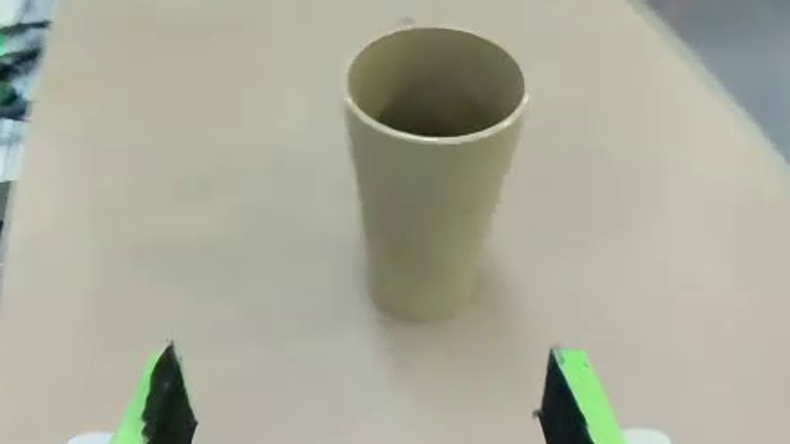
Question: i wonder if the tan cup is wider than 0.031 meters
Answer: Yep.

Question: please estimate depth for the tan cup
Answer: It's roughly 0.35 meters from the lens.

